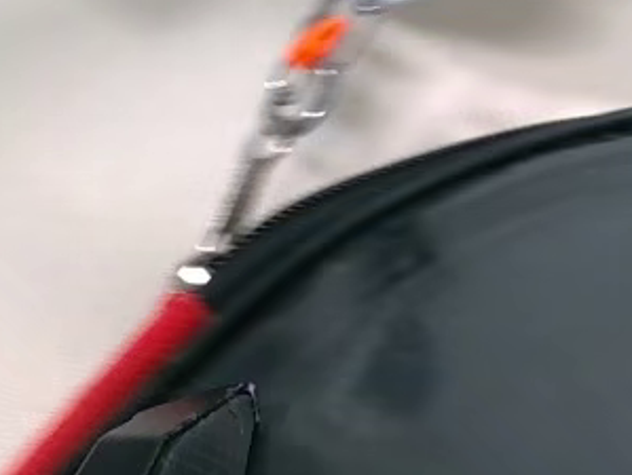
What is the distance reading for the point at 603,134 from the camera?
12.5cm

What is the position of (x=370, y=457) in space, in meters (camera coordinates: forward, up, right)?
(0.098, -0.026, 0.006)

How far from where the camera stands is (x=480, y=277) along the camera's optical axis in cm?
11.1

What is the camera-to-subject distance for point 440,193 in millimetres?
119

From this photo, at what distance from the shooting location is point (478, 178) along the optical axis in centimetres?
12.0

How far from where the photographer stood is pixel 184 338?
0.352 feet

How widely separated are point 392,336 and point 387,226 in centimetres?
1.7

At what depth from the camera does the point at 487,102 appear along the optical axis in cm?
17.3

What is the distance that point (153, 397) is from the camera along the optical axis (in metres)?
0.105

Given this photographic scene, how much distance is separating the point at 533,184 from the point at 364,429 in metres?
0.045

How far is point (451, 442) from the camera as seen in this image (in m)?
0.097

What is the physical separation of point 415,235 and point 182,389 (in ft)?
0.122

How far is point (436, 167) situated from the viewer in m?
0.120

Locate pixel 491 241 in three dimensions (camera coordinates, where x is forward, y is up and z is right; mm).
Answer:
(115, 0, 24)

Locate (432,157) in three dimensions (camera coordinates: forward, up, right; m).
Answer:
(0.122, 0.012, 0.017)

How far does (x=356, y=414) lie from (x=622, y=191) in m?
0.053
